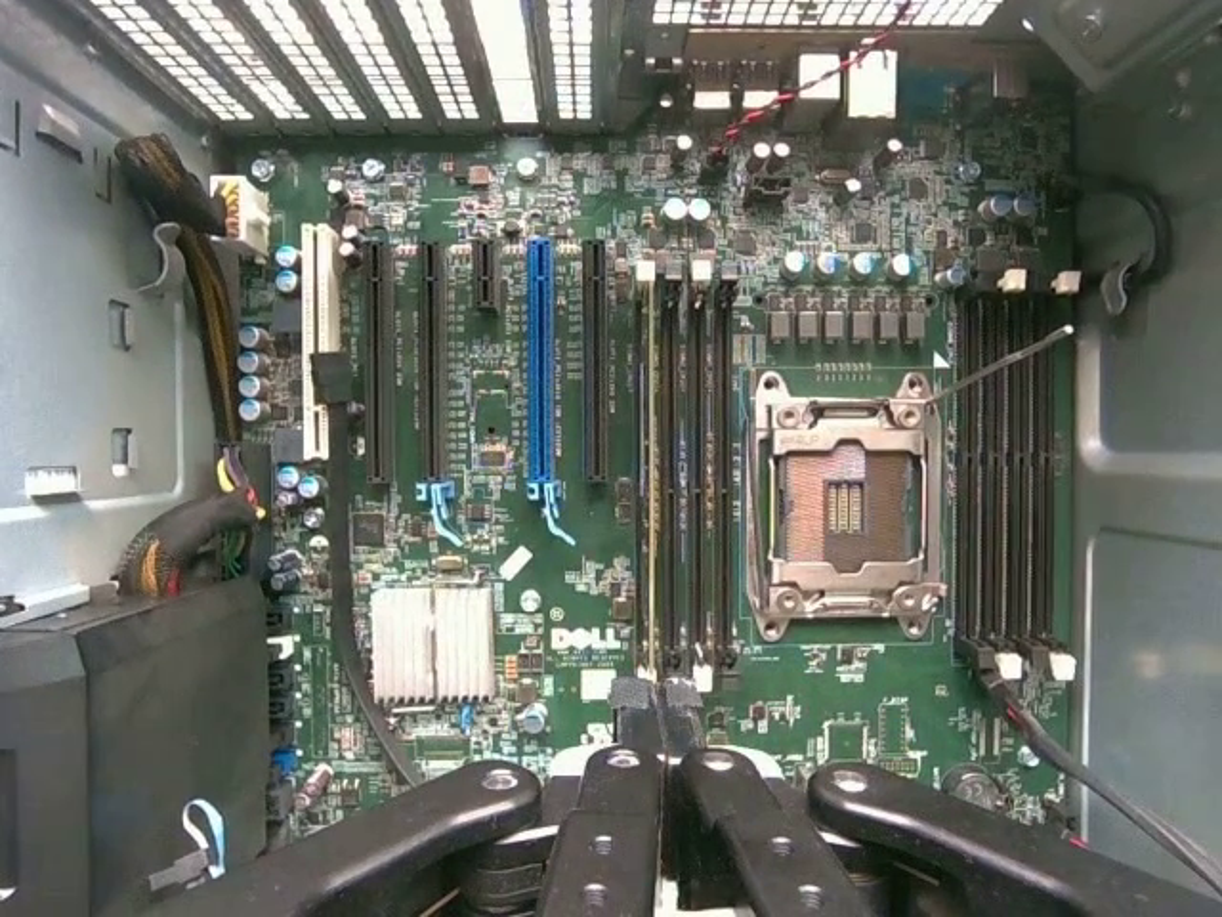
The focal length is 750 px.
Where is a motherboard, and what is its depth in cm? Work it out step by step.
Location: (655, 444)
Edge pixels: (273, 456), (1067, 442)
Apparent size = √((1067 - 273)² + (456 - 442)²) = 794 px
Actual size ≈ 31.1 cm
Distance = focal length · actual size / apparent size = 750 · 31.1 / 794 = 29.4 cm
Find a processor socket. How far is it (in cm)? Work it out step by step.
Location: (846, 514)
Edge pixels: (846, 398), (846, 618)
Apparent size = 618 - 398 = 220 px
Actual size ≈ 8.5 cm
Distance = focal length · actual size / apparent size = 750 · 8.5 / 220 = 29.0 cm
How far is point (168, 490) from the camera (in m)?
0.256
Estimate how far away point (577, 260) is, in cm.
29.2
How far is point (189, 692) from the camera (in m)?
0.217
